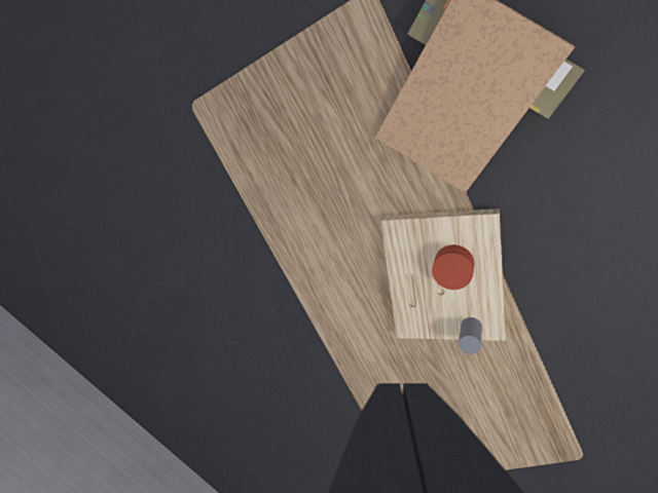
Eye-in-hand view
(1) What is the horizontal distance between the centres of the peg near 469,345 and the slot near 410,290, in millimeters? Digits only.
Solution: 70
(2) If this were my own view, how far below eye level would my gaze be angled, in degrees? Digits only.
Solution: 61
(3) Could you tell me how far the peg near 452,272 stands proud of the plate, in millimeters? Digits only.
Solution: 21
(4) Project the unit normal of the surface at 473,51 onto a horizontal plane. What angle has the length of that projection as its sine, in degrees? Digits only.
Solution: 9
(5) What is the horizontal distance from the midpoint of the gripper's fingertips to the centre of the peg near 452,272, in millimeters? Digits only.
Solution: 120
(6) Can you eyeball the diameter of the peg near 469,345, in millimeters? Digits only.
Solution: 21
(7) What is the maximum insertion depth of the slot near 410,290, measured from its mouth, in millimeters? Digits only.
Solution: 4
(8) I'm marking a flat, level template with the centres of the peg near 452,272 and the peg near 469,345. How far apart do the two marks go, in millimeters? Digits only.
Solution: 71
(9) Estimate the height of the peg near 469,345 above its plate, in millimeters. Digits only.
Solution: 34
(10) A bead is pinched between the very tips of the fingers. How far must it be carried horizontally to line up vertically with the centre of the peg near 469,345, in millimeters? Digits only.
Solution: 188
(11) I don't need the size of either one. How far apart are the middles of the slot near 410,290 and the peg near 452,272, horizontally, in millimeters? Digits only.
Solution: 54
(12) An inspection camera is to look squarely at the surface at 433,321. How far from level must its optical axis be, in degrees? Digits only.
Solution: 90
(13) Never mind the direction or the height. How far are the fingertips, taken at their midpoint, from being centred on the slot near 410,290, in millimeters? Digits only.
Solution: 162
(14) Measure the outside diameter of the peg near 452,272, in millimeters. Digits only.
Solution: 37
